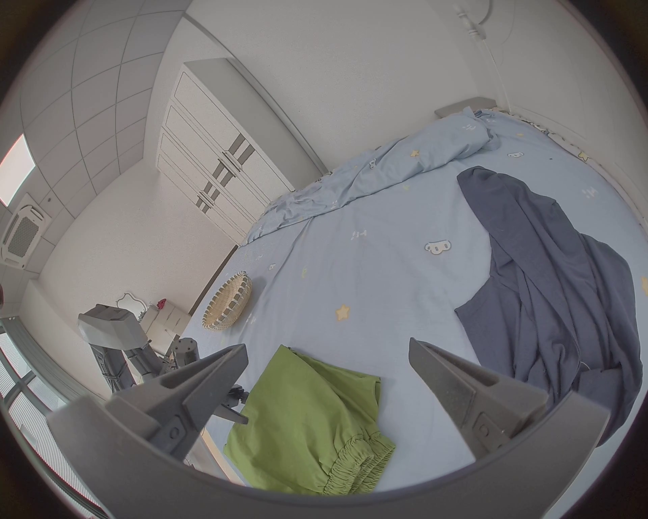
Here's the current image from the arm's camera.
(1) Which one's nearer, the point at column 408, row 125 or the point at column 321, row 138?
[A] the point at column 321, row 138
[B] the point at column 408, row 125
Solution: B
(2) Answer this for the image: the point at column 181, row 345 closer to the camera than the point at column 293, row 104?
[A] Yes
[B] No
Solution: A
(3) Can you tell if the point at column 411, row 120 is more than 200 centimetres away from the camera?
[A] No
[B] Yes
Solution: A
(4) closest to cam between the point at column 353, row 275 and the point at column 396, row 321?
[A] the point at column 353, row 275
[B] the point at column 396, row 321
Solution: B
